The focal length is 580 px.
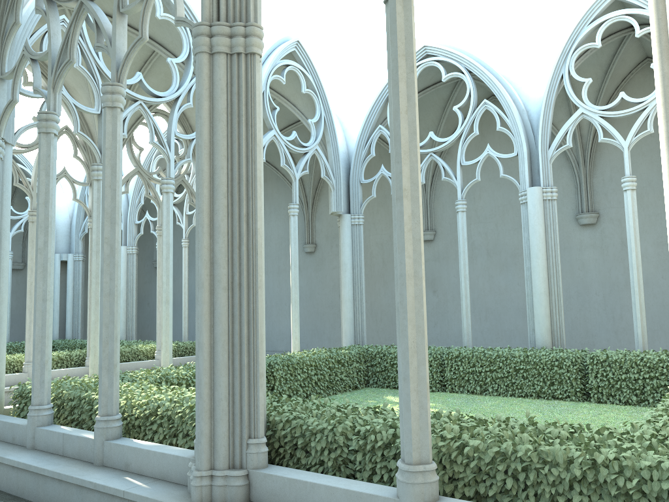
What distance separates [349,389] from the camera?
1205cm

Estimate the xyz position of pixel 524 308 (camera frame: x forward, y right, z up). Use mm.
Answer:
(15826, 5202, -1579)

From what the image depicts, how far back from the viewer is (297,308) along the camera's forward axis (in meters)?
12.4

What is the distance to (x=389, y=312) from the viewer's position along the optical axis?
722 inches

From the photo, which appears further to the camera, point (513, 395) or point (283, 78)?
point (283, 78)

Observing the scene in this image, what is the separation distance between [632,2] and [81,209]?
739 inches

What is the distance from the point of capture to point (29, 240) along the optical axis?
1255cm

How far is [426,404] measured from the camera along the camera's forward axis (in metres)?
3.57

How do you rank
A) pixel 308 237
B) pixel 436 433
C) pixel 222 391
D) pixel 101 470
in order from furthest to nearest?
pixel 308 237 > pixel 101 470 > pixel 222 391 > pixel 436 433

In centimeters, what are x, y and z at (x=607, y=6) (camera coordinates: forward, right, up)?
(1119, 528, 473)

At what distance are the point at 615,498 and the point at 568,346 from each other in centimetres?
1272

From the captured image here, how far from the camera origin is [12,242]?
24.2m

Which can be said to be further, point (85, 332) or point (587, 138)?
point (85, 332)

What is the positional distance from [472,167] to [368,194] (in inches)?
145

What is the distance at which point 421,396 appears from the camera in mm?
3580

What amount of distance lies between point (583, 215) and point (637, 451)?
1264 cm

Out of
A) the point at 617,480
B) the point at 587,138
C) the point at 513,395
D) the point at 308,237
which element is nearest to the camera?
the point at 617,480

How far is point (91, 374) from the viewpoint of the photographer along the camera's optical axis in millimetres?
8560

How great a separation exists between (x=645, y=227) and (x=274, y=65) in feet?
31.8

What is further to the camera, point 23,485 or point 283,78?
point 283,78

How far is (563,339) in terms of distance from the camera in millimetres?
11193

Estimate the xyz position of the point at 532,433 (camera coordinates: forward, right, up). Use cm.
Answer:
(399, 136, -125)

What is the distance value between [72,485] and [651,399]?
846cm
